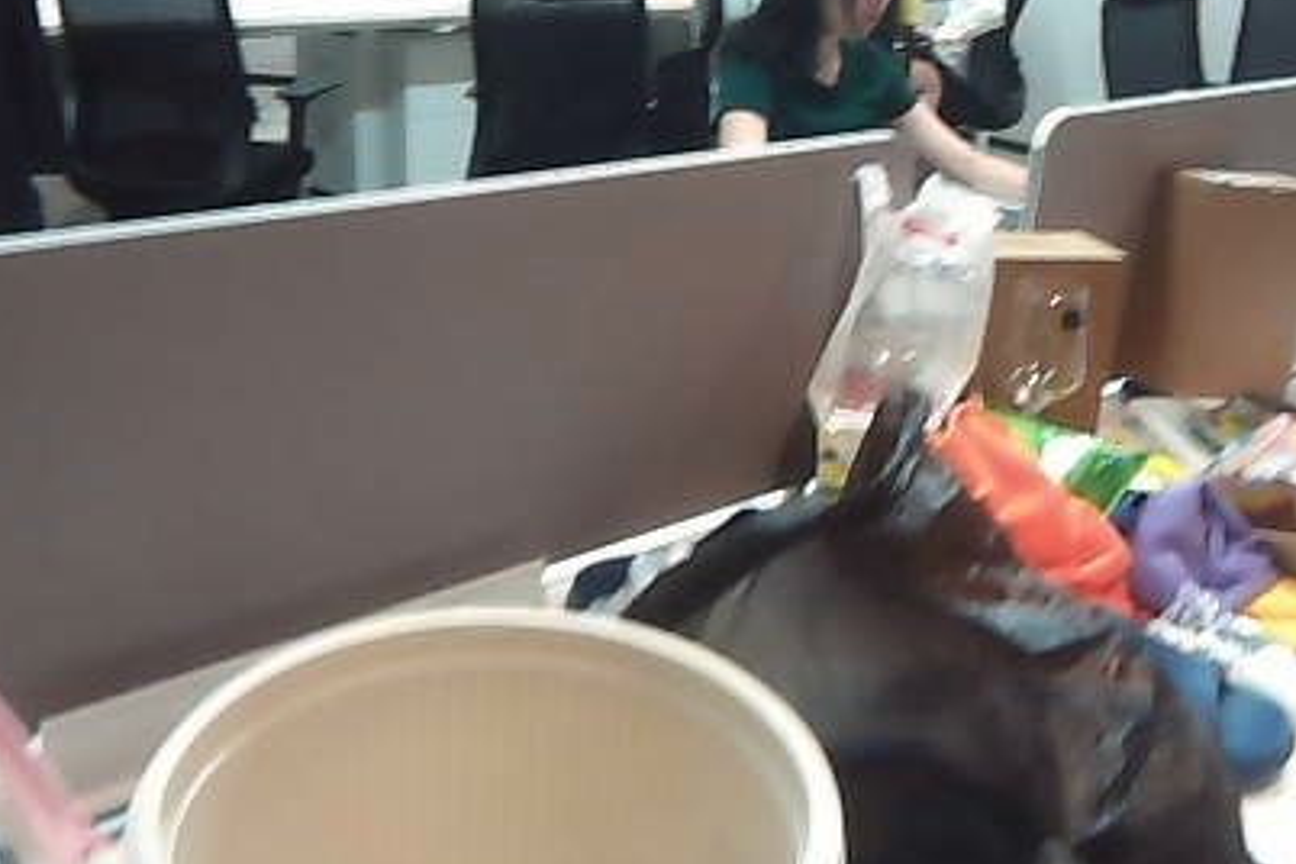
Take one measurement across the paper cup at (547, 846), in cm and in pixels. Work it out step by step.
True size ≈ 24.2 cm
Opposite edges: (127, 846), (843, 846)
Size in pixels = 843 - 127 = 716 px
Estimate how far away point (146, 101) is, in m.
3.445
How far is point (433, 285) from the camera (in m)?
1.000
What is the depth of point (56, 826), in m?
0.495
